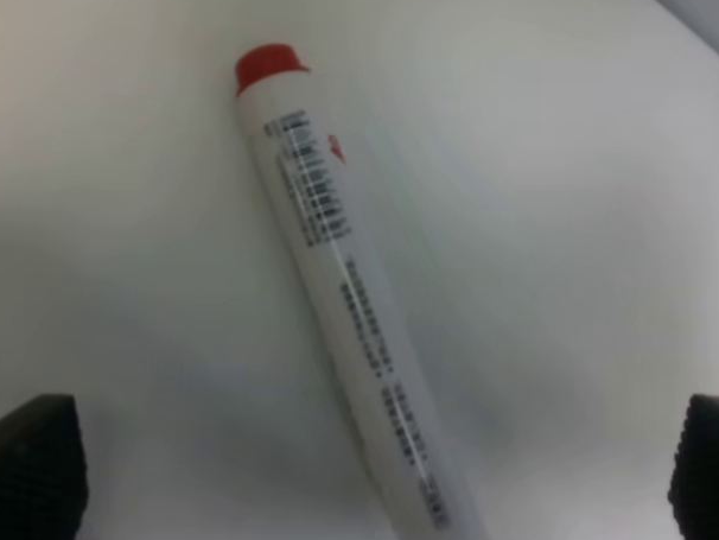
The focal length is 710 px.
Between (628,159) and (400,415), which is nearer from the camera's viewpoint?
(400,415)

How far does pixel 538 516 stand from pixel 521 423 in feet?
0.060

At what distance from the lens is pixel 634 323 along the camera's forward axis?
150 millimetres

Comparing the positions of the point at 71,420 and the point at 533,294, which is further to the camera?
the point at 533,294

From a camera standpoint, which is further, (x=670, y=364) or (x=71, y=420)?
(x=670, y=364)

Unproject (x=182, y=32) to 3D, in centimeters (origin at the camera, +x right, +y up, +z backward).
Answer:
(-3.6, 4.8, -14.7)

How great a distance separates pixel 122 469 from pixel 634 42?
0.452ft

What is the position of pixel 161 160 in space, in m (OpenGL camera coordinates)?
(-0.039, 0.022, -0.144)

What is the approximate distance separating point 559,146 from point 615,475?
69mm

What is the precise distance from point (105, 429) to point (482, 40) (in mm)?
110

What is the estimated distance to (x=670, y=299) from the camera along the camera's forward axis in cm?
15.2

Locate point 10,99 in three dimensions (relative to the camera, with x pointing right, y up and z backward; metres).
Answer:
(-0.069, 0.033, -0.142)

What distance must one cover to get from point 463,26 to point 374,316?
0.221 ft

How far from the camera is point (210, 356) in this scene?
0.140 metres

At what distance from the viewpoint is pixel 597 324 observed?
149 mm

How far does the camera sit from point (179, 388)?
138 millimetres

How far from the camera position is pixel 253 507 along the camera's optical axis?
137mm

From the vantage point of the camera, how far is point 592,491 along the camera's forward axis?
5.70 inches

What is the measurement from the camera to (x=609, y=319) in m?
0.150

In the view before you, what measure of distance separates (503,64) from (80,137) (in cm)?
8.9

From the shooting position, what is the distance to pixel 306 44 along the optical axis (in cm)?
15.0
